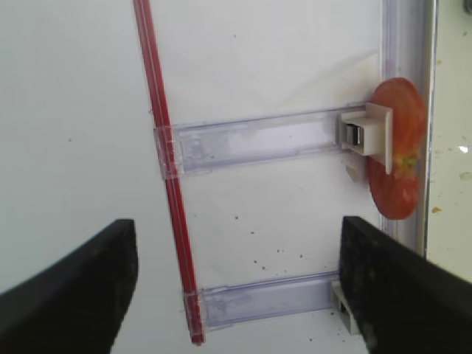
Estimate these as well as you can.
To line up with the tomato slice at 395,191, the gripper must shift right.
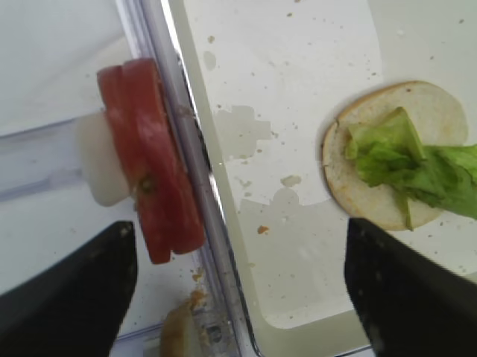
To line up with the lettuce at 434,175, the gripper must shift right.
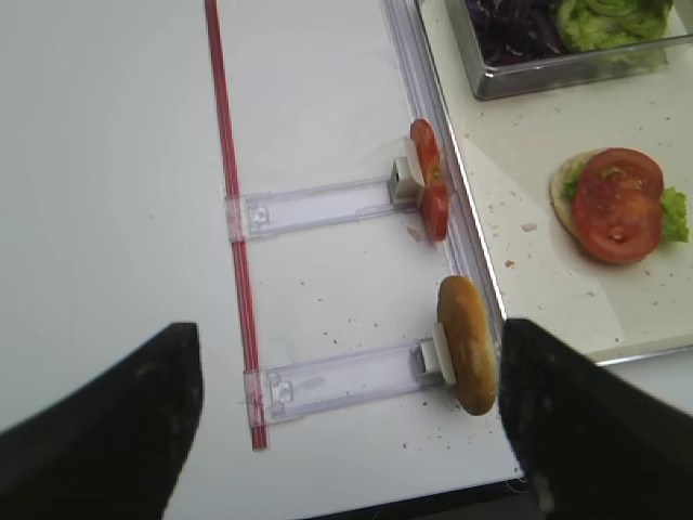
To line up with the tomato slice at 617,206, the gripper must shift right.
